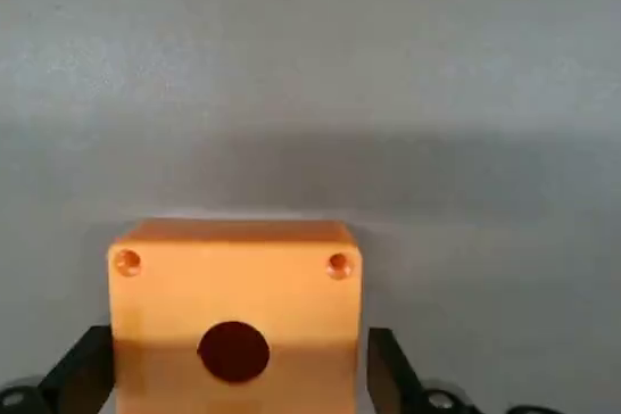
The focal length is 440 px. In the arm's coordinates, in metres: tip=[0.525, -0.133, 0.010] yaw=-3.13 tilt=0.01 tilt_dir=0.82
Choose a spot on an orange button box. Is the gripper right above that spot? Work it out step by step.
Orange button box: pixel (233, 339)
Going straight down, the gripper lands at: (243, 334)
Gap right in the picture ≈ -0.001 m
Gap up in the picture ≈ 0.007 m
Picture right, in the arm's axes = (cos(yaw), sin(yaw)) = (cos(-3.13), sin(-3.13)) = (-1.000, -0.012)
Picture up, in the arm's axes = (-sin(yaw), cos(yaw)) = (0.012, -1.000)
Move = gap right · picture right + gap up · picture up = -0.001 · (-1.000, -0.012) + 0.007 · (0.012, -1.000) = (0.001, -0.007) m
Target = tip + move = (0.525, -0.133) + (0.001, -0.007) = (0.526, -0.140) m
Length of the move = √(0.001² + (-0.007)²) = 0.007 m
Lined up (within 0.02 m)? 0.007 < 0.02, so yes
